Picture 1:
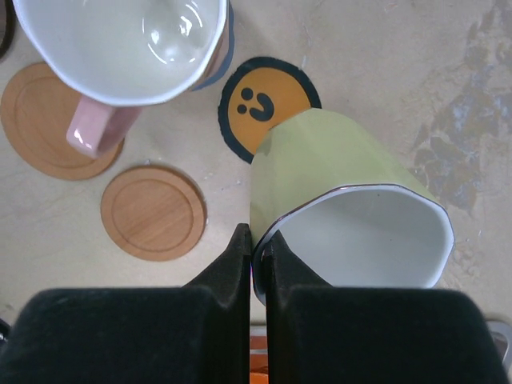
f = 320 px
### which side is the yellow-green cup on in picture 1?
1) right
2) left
1

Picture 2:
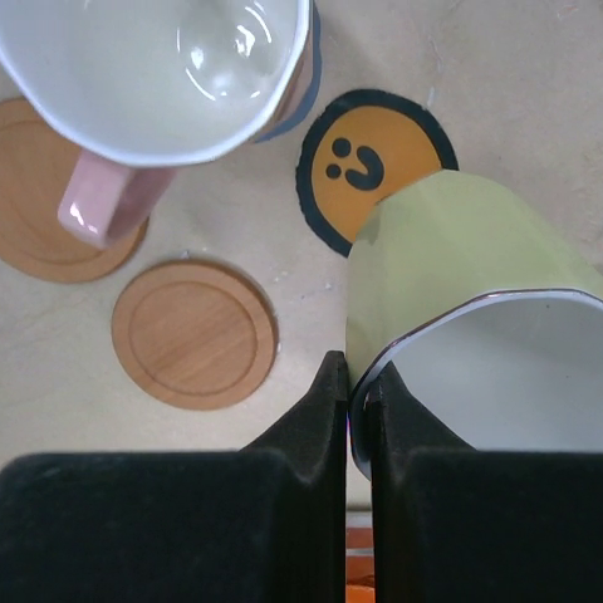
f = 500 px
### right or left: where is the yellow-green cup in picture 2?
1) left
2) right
2

